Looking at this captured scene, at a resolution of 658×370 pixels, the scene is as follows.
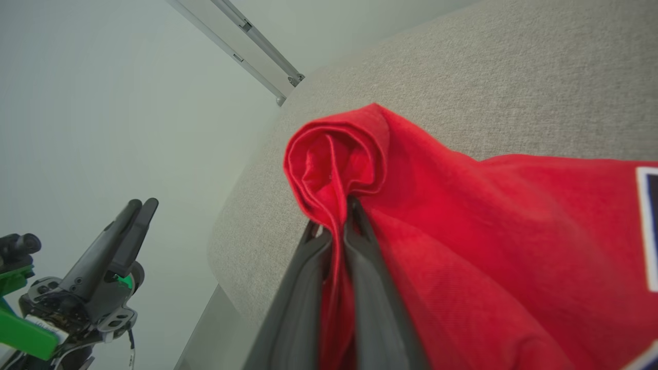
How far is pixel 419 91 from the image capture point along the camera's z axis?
246mm

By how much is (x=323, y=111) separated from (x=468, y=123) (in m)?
0.220

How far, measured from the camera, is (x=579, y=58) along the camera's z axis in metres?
0.158

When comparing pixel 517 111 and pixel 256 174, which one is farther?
pixel 256 174

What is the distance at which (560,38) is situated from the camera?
0.174 metres

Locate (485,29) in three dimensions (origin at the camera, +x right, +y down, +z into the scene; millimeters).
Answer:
(145, -143, 230)

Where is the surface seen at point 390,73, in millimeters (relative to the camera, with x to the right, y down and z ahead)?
(74, -131, 301)

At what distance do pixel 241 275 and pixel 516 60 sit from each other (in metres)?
0.358

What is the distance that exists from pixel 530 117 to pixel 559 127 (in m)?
0.018

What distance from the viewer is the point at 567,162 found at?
12.8 cm

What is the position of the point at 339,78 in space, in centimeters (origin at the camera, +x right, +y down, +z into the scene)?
(1.6, -16.4, 39.6)

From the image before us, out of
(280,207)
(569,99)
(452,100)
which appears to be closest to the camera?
(569,99)

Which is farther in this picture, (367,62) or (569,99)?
(367,62)

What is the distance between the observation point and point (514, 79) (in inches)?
7.24

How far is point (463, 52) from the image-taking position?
232 millimetres

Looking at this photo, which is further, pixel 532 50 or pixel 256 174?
pixel 256 174

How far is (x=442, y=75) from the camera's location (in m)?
0.236

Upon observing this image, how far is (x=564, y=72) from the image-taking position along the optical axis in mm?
160

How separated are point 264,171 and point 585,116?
1.250 feet

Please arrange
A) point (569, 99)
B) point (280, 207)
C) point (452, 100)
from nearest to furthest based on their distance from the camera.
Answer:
point (569, 99), point (452, 100), point (280, 207)

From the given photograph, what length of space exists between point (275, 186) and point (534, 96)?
302mm

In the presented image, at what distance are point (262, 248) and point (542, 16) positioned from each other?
0.355m

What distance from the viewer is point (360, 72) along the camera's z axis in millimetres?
355
